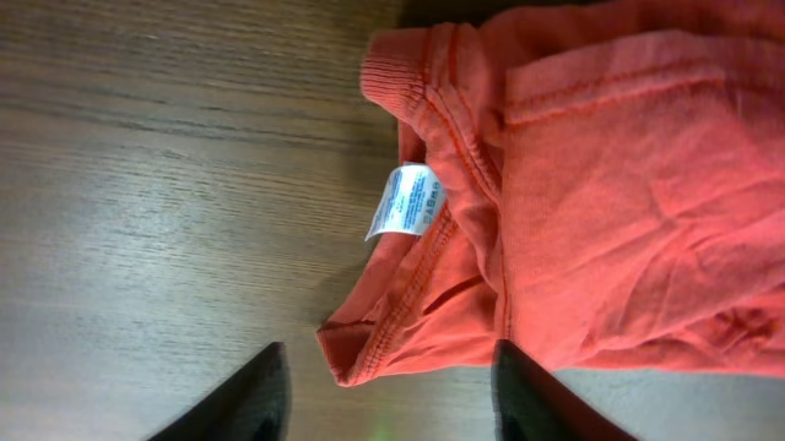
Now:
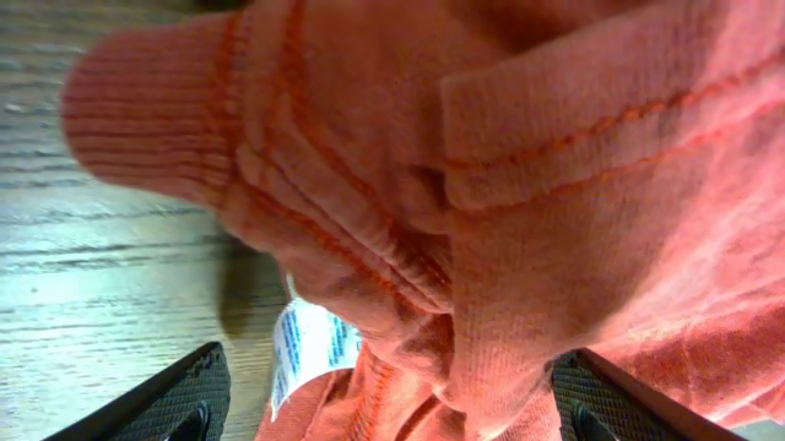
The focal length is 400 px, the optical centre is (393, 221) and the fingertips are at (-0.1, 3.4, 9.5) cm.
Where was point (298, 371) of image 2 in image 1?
[387, 219]
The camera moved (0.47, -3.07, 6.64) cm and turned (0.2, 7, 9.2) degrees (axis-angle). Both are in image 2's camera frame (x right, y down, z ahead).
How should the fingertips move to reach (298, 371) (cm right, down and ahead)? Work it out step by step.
In image 1: (387, 219)
Lens distortion: small
Corrected for the turn = (387, 219) rotated by (-0.2, -7, -9.2) degrees = (338, 225)
Parallax in y = 225 - 371 = -146 px
Pixels from centre = 225 - 221 = 4 px
Depth = (focal length * move down - pixels from centre * move ahead) / parallax = (400 * (-3.07) - 4 * 6.64) / (-146) = (-1228 - 26.56) / (-146) = -1254.56 / (-146) = 8.6 cm
Right of the camera = (x - centre x) * depth / focal length = (298 - 393) * 8.6 / 400 = -2.0 cm
Down from the camera = (y - centre y) * depth / focal length = (371 - 221) * 8.6 / 400 = 3.2 cm
From the fingertips = (right, down, depth) - fingertips = (-2.0, 3.2, 8.6) - (-0.1, 3.4, 9.5) = (-1.9, -0.2, -0.9) cm
If I closed now, would that point be between the fingertips? yes
